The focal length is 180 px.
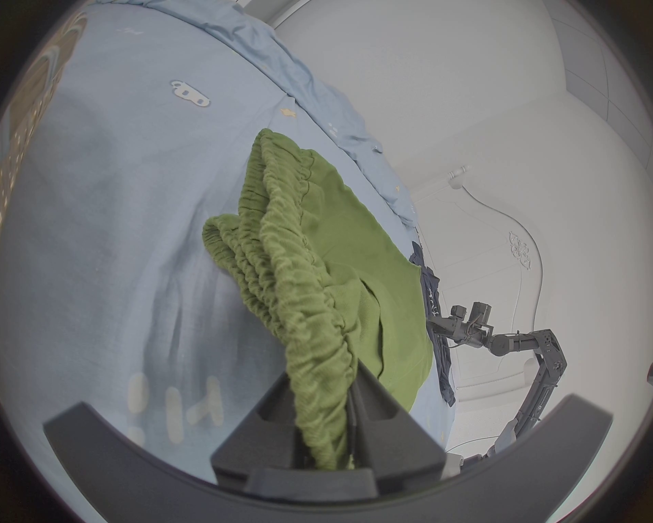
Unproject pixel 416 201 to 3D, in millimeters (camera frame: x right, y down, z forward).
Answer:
(673, -450, 1209)

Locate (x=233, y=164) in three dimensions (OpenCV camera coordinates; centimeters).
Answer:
(-8.0, -8.3, 13.0)

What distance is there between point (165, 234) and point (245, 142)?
131mm

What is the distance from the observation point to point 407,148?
140.7cm

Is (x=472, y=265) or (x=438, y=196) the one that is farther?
(x=438, y=196)

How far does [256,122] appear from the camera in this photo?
0.176 m

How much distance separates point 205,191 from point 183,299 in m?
0.074

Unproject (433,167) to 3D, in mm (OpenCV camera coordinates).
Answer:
(908, -801, 1261)

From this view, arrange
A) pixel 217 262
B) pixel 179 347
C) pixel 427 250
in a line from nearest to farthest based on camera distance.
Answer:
1. pixel 179 347
2. pixel 217 262
3. pixel 427 250

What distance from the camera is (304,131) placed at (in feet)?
0.928

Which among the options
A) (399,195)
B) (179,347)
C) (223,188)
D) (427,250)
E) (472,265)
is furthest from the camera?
(427,250)

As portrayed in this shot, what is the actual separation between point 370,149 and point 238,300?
0.601 meters

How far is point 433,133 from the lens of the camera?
125.7 cm

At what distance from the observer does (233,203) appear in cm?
12.0

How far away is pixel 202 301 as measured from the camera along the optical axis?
82 mm

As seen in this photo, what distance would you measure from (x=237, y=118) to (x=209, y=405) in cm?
25.3

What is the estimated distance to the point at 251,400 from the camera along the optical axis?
8.0cm

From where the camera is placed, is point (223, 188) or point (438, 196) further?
point (438, 196)

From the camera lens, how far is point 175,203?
84mm

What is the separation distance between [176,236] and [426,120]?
1873 mm

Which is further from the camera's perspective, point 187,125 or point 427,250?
point 427,250

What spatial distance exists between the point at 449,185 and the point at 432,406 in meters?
1.324

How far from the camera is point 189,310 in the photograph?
7.4 cm
